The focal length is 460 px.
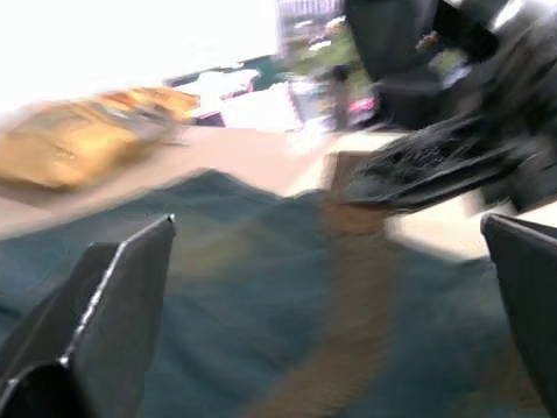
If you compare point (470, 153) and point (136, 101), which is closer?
point (470, 153)

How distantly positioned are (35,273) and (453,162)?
0.304 meters

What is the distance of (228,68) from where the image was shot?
102.2cm

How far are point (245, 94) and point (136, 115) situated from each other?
48.0cm

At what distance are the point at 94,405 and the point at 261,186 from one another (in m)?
0.435

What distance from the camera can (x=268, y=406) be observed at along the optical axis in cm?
21.8

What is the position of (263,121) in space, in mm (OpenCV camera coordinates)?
(-34, -205, 1073)

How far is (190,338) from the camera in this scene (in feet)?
0.880

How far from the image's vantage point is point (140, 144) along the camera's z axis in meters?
0.573

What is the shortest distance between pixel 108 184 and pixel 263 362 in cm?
35.9

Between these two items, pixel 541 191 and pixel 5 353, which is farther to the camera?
pixel 541 191

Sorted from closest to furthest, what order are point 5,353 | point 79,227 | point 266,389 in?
point 5,353
point 266,389
point 79,227

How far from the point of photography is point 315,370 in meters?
0.237

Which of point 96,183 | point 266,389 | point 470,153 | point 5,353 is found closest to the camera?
point 5,353

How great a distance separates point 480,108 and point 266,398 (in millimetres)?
167

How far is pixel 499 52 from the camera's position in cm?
19.5

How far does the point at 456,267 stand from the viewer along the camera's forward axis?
0.303 meters

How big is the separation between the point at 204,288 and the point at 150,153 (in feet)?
1.147

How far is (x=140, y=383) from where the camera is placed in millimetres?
79

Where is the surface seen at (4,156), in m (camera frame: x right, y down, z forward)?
(-0.299, -0.057, 0.503)

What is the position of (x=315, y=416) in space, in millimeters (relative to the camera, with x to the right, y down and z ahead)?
(17, 94, 208)

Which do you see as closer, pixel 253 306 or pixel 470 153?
pixel 470 153

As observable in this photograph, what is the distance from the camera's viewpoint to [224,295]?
0.307 metres
